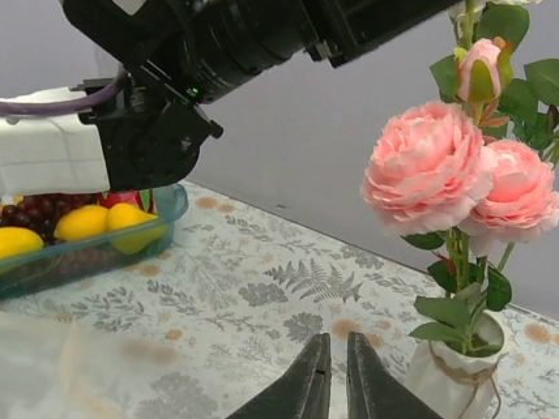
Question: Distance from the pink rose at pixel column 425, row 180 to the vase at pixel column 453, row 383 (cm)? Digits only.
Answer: 23.0

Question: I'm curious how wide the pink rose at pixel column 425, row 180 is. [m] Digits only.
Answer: 0.066

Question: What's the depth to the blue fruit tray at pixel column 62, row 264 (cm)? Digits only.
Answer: 72.9

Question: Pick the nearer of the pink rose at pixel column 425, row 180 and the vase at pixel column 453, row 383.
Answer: pink rose

